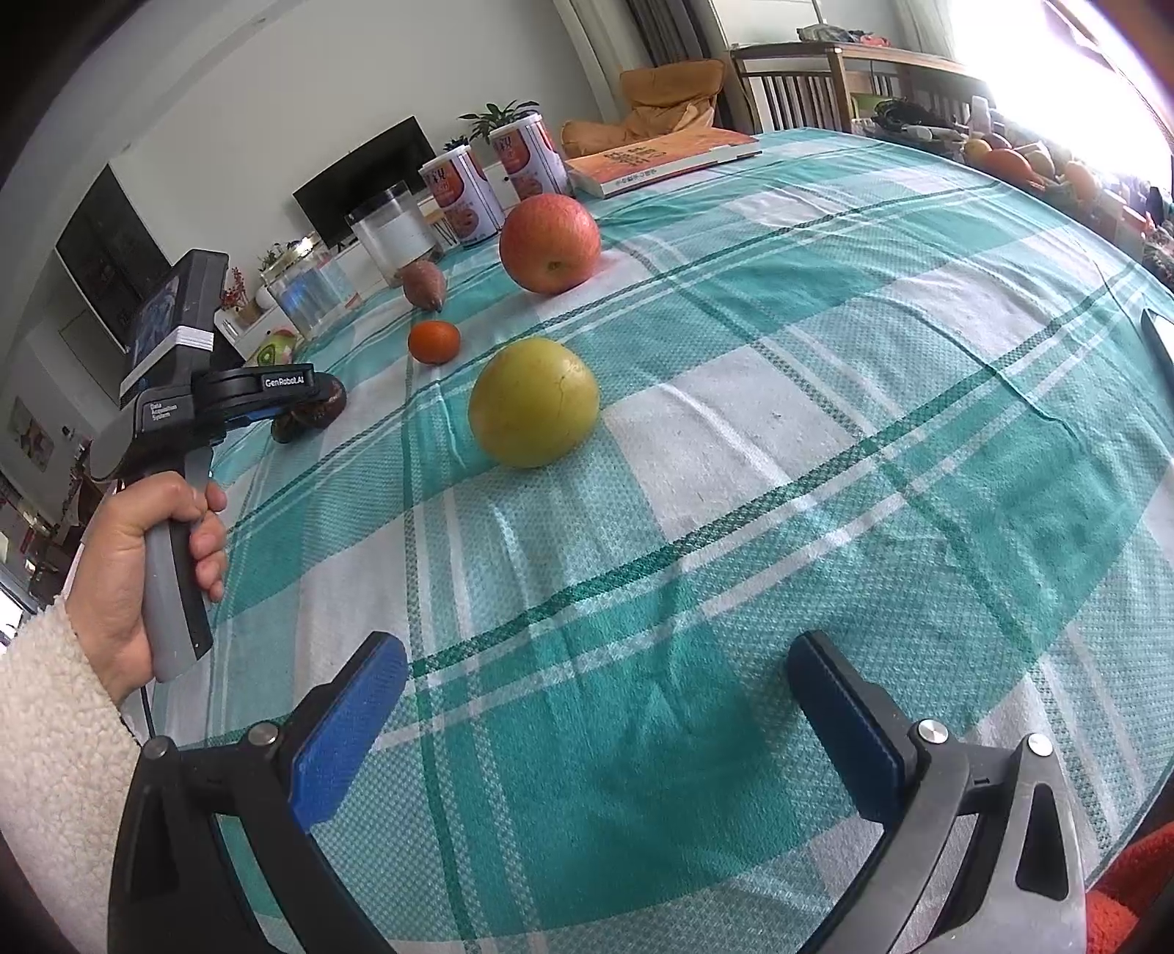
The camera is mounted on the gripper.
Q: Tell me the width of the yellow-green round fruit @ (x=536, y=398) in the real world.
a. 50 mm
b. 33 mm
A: a
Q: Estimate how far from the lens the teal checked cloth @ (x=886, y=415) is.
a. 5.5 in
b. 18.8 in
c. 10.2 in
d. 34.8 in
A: a
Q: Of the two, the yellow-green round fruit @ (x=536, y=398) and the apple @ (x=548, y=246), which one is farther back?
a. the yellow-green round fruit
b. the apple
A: b
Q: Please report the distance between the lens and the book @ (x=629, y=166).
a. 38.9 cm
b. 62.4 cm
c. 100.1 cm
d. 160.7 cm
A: a
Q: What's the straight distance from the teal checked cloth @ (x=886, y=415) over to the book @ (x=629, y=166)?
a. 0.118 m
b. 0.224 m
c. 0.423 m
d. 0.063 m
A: c
